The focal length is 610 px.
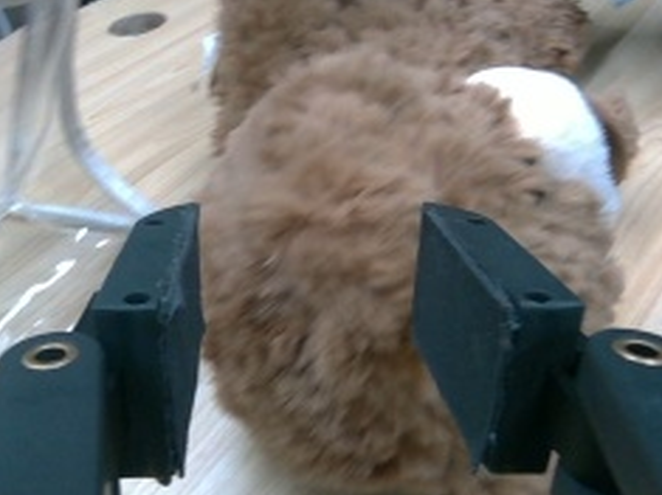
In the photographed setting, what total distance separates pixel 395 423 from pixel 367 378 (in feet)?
0.052

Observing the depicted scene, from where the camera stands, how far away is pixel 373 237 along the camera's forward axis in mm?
146

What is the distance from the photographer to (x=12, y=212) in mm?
319

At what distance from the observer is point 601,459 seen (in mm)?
73

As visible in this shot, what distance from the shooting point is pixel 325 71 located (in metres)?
0.179

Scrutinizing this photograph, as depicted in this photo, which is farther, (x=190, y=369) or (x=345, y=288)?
(x=345, y=288)

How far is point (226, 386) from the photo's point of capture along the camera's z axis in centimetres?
17.2

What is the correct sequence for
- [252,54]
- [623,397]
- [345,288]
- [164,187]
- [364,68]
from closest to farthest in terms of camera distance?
[623,397] → [345,288] → [364,68] → [252,54] → [164,187]

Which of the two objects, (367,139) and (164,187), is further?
(164,187)

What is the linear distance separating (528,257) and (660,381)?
2.8 centimetres

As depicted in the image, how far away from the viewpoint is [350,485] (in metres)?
0.172

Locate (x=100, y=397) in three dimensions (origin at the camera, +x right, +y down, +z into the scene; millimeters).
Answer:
(-26, 17, 67)

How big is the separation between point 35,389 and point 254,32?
19.3 centimetres

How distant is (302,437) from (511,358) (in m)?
0.096

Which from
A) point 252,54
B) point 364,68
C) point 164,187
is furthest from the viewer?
point 164,187

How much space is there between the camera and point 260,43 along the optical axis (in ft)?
0.768

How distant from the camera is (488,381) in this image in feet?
0.280

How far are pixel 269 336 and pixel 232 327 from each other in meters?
0.011

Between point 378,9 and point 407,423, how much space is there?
15.1cm

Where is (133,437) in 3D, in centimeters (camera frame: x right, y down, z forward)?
(-2.8, 2.7, 8.3)

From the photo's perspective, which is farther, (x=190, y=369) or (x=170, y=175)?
(x=170, y=175)

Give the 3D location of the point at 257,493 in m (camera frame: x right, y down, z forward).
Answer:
(-0.024, 0.082, 0.197)

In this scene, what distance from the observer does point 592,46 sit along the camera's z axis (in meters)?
0.422
